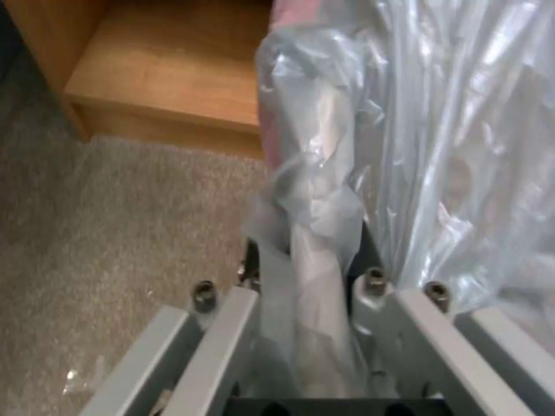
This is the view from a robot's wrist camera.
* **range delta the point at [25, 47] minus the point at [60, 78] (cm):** 9.1
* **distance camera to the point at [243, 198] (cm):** 38.4
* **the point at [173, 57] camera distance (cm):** 37.2
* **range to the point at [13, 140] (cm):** 38.0
